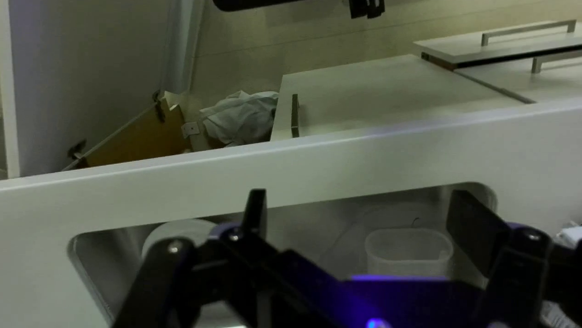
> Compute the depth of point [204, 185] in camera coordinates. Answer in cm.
54.1 cm.
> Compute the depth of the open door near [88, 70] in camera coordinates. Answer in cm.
70.6 cm.
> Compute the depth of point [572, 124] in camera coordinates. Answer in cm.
49.8 cm.
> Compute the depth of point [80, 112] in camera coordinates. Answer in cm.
71.2 cm.
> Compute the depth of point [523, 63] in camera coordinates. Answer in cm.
86.7 cm.
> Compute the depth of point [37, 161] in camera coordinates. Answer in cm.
60.9 cm.
